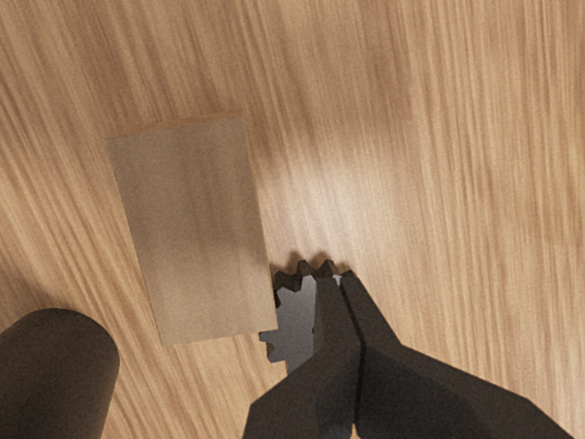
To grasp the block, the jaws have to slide left.
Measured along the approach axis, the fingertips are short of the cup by 0.4 in.
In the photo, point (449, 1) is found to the right of the gripper.
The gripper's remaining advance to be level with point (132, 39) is 3.4 in.
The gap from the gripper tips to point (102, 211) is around 4.6 in.
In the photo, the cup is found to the left of the gripper.
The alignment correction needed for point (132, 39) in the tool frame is 2.6 in to the left and 2.7 in up.
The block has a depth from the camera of 5.3 in.
